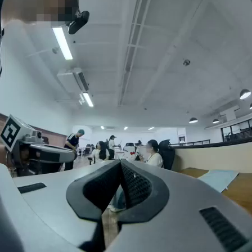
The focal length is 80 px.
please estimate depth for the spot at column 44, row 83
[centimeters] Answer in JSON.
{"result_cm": 217.6}
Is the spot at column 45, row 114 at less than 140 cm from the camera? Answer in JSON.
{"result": false}
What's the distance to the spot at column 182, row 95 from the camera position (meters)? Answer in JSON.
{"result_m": 3.799}
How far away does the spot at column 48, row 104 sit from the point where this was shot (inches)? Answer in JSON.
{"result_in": 104.5}
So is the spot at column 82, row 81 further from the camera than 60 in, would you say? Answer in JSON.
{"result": true}
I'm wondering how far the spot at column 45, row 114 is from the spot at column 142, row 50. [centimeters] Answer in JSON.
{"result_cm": 415.0}
